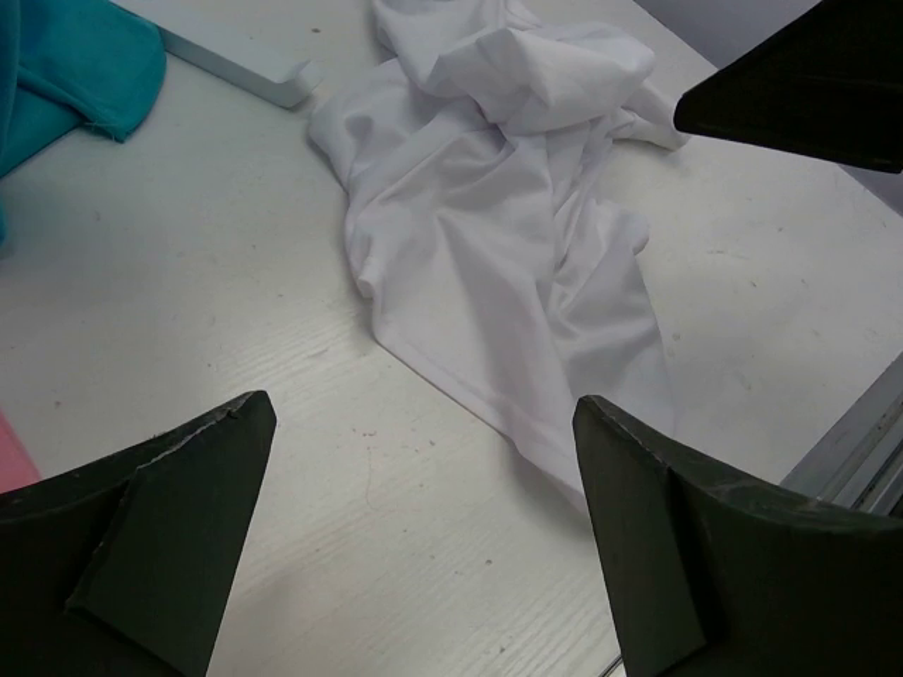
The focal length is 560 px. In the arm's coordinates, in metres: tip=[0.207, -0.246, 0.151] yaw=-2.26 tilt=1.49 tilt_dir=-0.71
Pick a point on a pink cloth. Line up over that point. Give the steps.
Pink cloth: pixel (23, 471)
Where the gripper would land: (356, 540)
Error right in the picture: about -0.148 m
Error up in the picture: about 0.018 m
Picture right, in the arm's axes = (cos(yaw), sin(yaw)) = (cos(-2.26), sin(-2.26)) = (-0.636, -0.772)
Picture up, in the arm's axes = (-sin(yaw), cos(yaw)) = (0.772, -0.636)
Move = error right * picture right + error up * picture up = -0.148 * (-0.636, -0.772) + 0.018 * (0.772, -0.636) = (0.108, 0.103) m
Target = tip + move = (0.207, -0.246) + (0.108, 0.103) = (0.315, -0.143) m
Length of the move = sqrt(0.108^2 + 0.103^2) = 0.149 m
Already lined up (within 0.02 m)? 0.149 >= 0.02, so no
